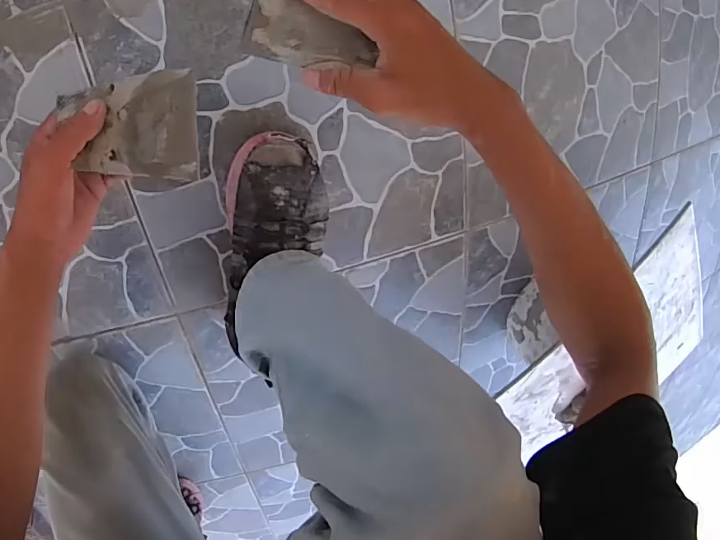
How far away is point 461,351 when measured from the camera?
861mm

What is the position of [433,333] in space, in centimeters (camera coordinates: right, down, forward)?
(11.9, 10.0, 80.6)

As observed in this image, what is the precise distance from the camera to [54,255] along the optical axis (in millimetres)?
338

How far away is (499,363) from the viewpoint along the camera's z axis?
91.6 cm

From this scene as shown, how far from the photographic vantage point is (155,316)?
60.7cm

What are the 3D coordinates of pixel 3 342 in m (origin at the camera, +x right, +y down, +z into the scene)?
(-0.256, 0.062, 0.307)

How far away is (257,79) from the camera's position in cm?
49.6

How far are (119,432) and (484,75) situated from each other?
19.13 inches

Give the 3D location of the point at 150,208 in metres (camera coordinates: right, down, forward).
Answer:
(-0.234, -0.068, 0.535)

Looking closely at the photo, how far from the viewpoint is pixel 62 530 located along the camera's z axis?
0.42 m

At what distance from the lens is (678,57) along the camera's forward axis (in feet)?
2.28

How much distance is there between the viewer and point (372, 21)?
312 mm

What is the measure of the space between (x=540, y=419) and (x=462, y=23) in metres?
0.54

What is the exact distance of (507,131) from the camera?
32.7 centimetres

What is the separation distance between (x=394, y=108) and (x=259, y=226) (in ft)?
0.82

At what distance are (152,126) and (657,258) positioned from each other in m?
0.61

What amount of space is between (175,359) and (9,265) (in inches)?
14.89
